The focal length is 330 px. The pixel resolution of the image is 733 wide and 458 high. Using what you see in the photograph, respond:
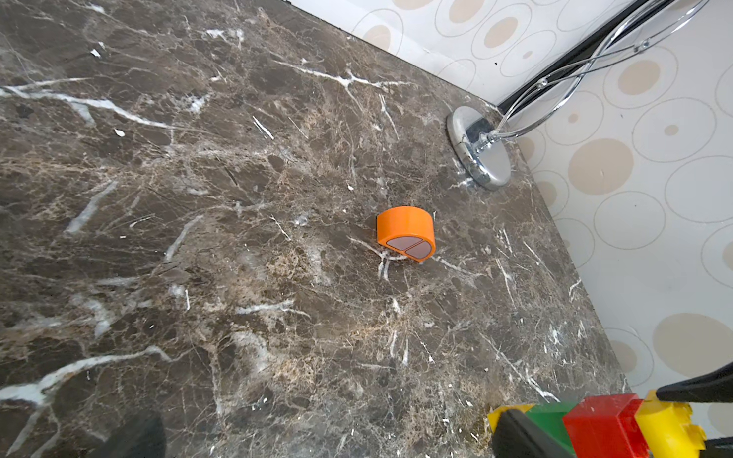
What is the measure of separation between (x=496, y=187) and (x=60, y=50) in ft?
1.836

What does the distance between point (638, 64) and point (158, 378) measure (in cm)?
90.2

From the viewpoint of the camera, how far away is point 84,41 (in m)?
0.221

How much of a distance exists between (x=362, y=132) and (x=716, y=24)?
2.167ft

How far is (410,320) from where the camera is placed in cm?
33.1

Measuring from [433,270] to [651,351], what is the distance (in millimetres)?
553

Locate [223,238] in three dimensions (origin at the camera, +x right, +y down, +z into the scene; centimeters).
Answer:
(-10.5, 0.7, 23.3)

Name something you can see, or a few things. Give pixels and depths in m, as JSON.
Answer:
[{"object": "orange dome", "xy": [406, 233], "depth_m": 0.332}]

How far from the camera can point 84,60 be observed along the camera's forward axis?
215mm

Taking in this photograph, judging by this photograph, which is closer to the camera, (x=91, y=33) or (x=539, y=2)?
(x=91, y=33)

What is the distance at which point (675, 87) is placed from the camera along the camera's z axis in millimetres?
671

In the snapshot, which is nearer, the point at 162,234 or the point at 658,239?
the point at 162,234

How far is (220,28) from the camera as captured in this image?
1.041 ft

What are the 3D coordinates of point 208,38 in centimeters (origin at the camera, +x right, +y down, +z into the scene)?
(-14.9, -16.6, 30.1)

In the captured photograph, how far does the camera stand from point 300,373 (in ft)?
0.765

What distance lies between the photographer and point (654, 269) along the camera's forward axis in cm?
67.7

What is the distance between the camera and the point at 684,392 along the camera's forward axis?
263 mm

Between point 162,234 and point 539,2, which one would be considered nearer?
point 162,234
